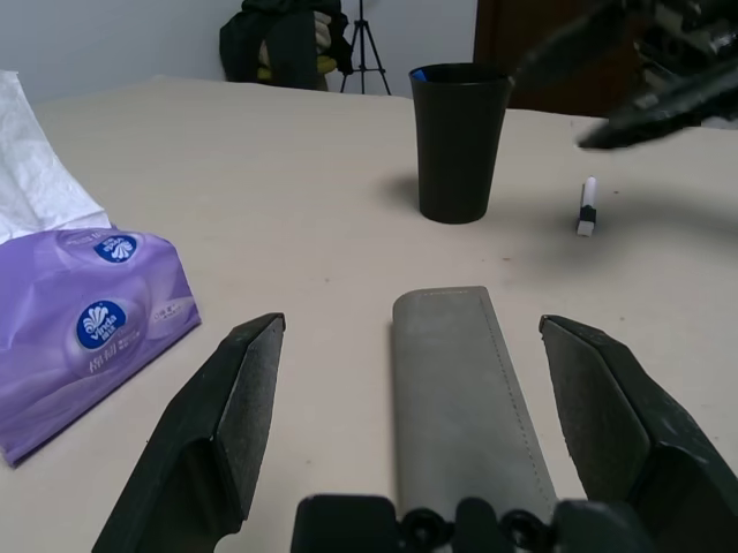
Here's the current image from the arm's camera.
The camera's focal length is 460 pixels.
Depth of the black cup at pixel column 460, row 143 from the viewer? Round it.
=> approximately 34 cm
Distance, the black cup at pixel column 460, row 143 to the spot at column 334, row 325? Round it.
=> approximately 17 cm
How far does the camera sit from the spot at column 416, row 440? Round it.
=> approximately 18 cm
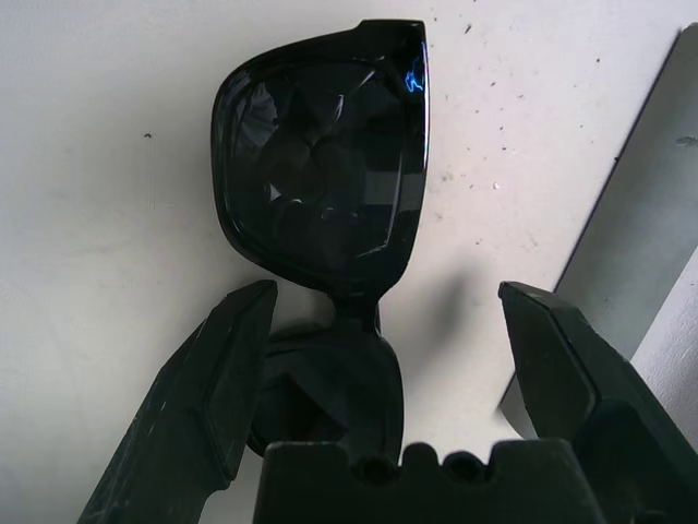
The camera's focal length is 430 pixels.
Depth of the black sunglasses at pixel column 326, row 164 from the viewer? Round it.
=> approximately 11 cm
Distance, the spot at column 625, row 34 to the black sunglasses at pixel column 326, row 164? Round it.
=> approximately 10 cm
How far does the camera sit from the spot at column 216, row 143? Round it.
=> approximately 11 cm
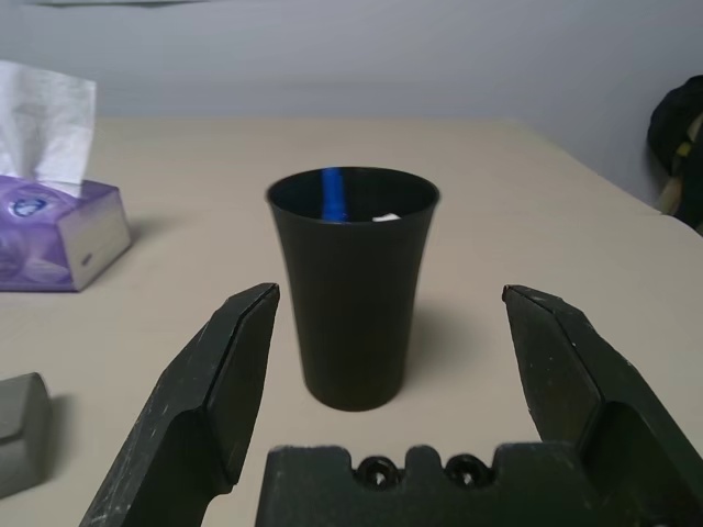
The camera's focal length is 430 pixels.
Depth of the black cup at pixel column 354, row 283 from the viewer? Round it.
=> approximately 19 cm
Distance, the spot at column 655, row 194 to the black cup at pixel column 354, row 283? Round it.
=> approximately 169 cm
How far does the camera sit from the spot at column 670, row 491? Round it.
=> approximately 7 cm
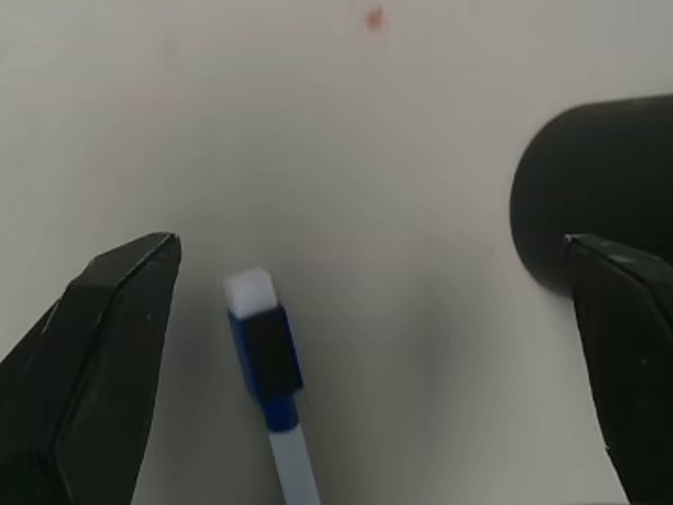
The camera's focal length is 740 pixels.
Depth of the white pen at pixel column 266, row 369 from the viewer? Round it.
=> approximately 18 cm
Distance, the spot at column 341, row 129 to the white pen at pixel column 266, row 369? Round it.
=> approximately 6 cm
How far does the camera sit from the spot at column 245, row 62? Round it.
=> approximately 18 cm
